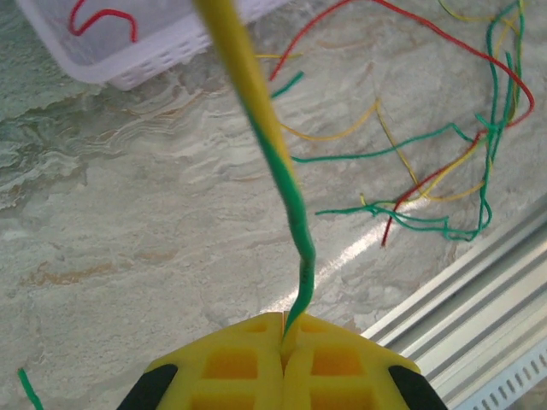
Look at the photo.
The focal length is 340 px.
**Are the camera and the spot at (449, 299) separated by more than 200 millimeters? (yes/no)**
Yes

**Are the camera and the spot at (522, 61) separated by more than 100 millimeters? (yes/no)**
Yes

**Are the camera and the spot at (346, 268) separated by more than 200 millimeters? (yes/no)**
Yes

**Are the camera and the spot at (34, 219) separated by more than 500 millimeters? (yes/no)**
No

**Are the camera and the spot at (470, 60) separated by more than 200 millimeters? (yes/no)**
Yes

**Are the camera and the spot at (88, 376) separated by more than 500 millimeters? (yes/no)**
No

